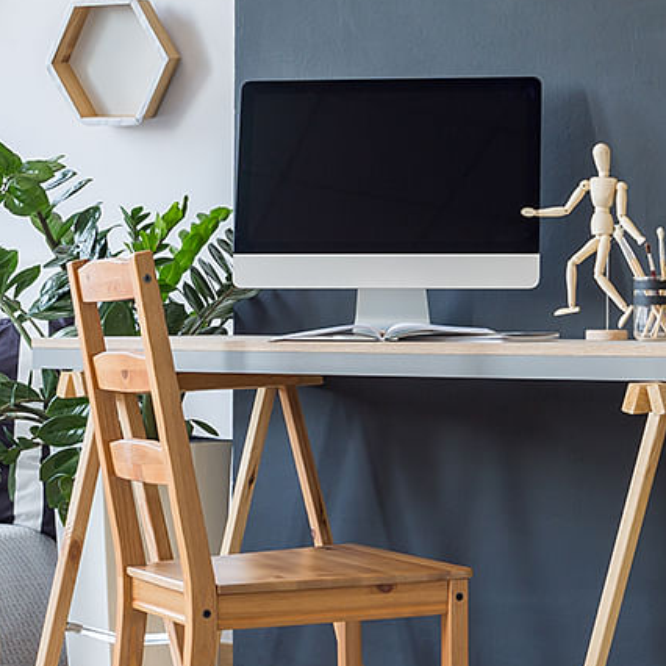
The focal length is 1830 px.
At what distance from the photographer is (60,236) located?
356 cm

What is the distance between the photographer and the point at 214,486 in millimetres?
3560

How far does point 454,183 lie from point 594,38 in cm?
36

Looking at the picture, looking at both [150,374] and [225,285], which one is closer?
[150,374]

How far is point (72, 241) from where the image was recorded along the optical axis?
357 cm

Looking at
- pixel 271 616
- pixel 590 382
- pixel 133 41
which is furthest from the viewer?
pixel 133 41

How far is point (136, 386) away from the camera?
2587 mm

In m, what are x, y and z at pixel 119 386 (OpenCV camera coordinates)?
(-0.31, 0.08, 2.64)

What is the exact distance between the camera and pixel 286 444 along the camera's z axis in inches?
136

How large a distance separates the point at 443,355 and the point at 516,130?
1.74 feet

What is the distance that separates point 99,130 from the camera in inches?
164

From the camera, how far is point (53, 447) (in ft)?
11.7

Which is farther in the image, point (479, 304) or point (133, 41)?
point (133, 41)

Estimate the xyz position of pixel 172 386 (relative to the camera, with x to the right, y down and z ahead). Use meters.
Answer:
(-0.22, 0.07, 2.48)

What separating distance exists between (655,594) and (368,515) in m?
0.57

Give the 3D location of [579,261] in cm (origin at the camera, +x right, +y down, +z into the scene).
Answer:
(41, -12, 303)

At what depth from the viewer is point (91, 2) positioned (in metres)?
4.12

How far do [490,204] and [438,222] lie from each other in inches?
3.6

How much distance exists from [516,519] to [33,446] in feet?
3.21

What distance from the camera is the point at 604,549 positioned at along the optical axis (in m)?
3.09

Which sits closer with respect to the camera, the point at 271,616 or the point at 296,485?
the point at 271,616

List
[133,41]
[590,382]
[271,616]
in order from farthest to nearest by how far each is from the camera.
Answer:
[133,41]
[590,382]
[271,616]

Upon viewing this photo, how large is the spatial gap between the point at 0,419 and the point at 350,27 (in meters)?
1.01
